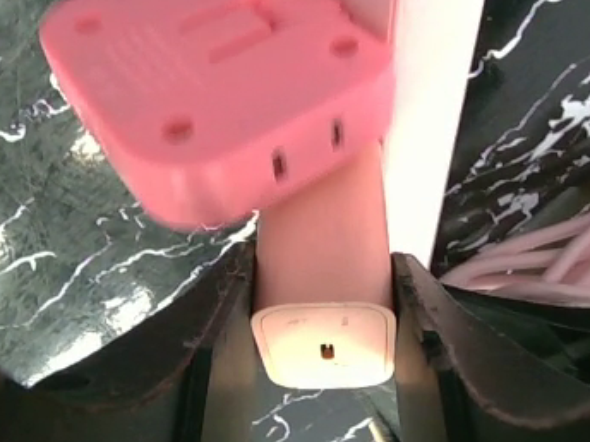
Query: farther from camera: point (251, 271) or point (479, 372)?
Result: point (251, 271)
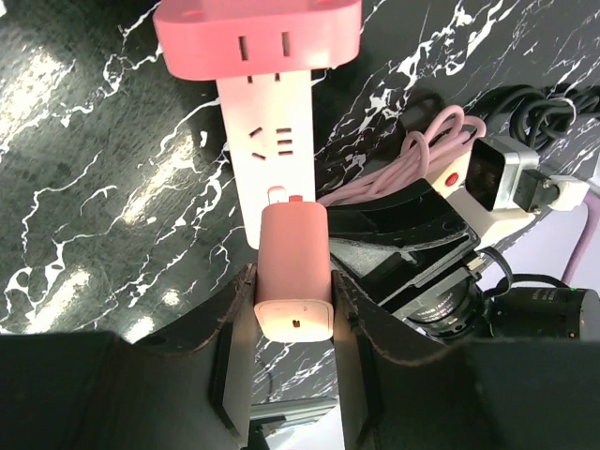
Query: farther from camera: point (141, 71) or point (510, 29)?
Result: point (510, 29)
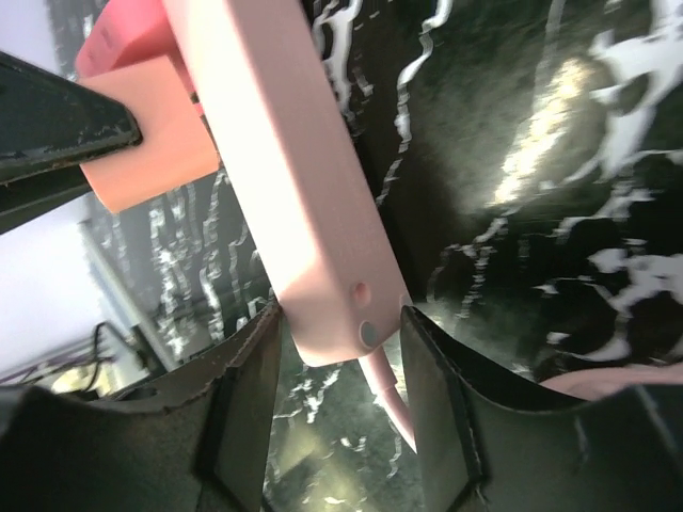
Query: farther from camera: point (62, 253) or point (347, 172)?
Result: point (62, 253)
